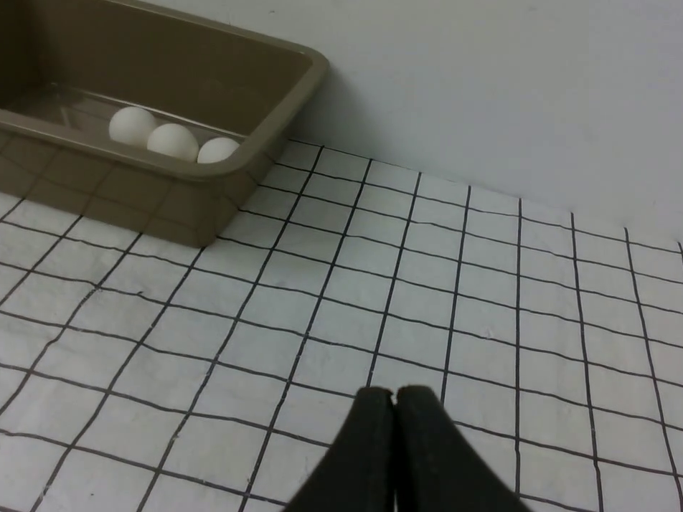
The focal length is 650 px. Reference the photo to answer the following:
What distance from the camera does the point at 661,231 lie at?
0.577 m

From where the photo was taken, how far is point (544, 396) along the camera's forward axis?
41.9 cm

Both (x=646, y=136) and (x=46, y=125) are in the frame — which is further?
(x=646, y=136)

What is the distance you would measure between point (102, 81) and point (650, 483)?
55.9 cm

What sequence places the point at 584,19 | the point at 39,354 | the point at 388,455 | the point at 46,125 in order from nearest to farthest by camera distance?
the point at 388,455 → the point at 39,354 → the point at 46,125 → the point at 584,19

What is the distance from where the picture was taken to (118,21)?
1.918 feet

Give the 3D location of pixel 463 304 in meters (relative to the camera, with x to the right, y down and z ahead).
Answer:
(0.090, 0.036, 0.479)

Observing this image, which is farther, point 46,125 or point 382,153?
point 382,153

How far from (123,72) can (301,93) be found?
0.203 metres

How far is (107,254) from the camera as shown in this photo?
0.472 metres

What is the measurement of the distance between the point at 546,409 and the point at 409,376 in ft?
0.296

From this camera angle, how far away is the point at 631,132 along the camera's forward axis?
1.743 ft

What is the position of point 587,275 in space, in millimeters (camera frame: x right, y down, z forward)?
(201, 16, 524)

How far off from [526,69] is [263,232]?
25.0 cm

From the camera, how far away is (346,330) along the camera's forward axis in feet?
1.455

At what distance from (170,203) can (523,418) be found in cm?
27.4

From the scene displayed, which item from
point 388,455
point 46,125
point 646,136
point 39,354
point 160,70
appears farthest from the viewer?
point 160,70

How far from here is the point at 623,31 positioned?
0.486 m

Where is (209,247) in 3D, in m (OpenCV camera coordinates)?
(-0.099, -0.007, 0.492)

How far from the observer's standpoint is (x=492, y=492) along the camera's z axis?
79 millimetres

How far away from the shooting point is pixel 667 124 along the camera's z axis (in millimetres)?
518

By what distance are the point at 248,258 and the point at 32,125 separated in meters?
0.164
